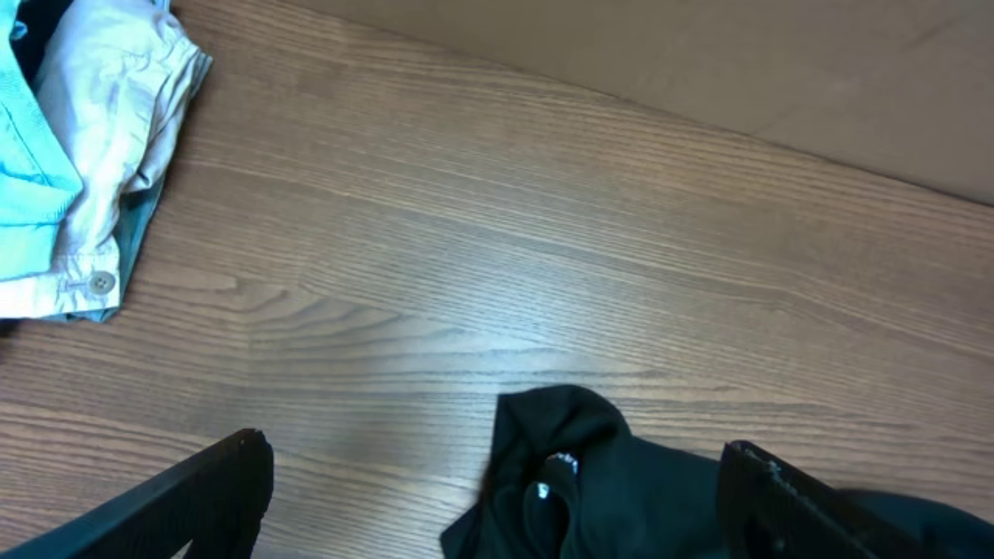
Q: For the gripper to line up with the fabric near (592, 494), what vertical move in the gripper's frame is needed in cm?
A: Target offset 26.5 cm down.
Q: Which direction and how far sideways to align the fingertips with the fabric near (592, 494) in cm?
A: It comes to 7.7 cm to the right.
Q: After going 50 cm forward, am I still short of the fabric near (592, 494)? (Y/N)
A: N
